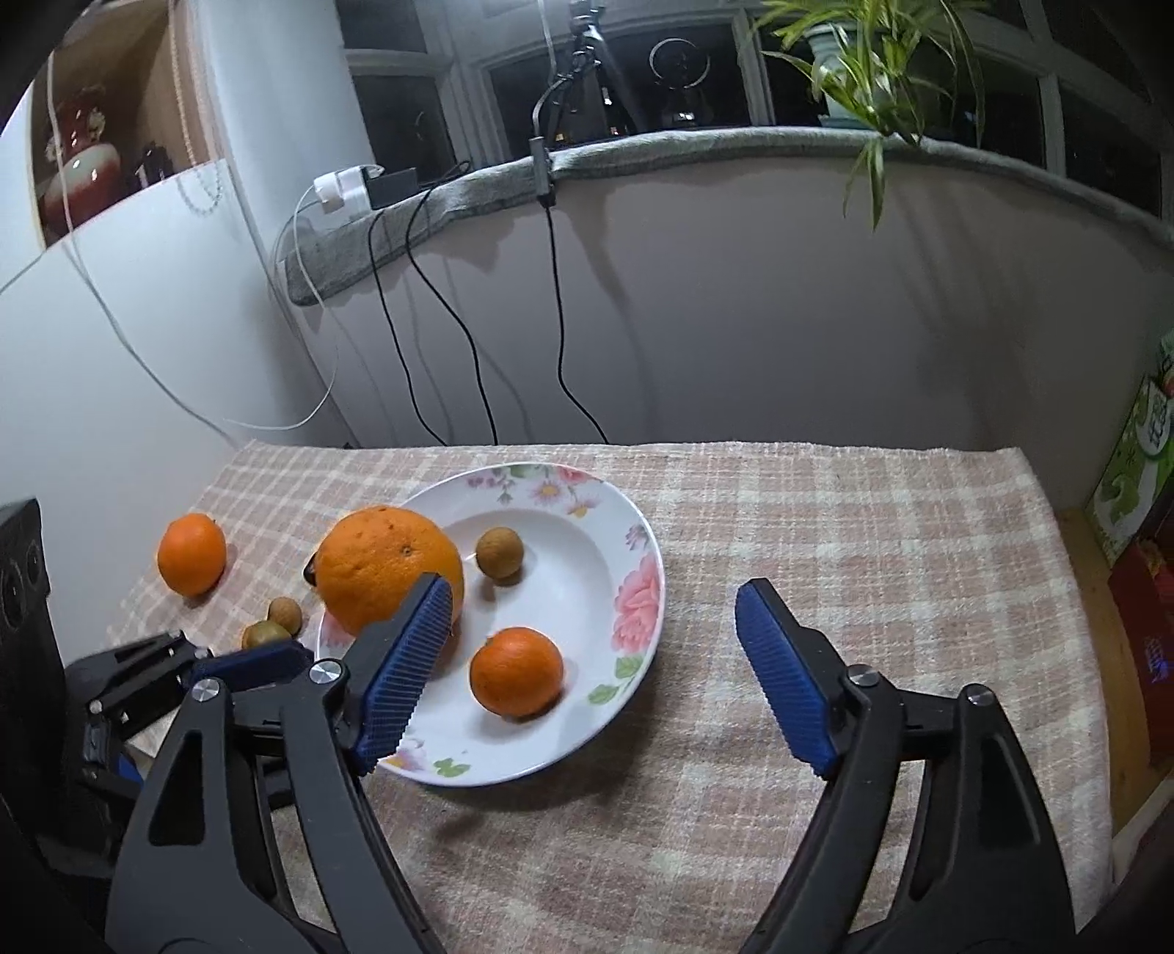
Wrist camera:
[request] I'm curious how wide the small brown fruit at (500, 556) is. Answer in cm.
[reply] Around 2.6 cm
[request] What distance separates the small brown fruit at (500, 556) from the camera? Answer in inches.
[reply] Around 8.8 in
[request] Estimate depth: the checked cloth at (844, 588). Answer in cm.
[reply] Around 18.9 cm
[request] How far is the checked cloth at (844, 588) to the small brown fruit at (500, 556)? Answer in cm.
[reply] Around 17.3 cm
